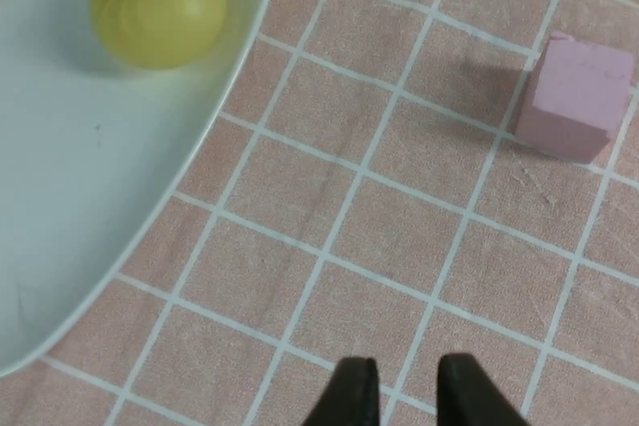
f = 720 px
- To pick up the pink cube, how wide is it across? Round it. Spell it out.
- Four centimetres
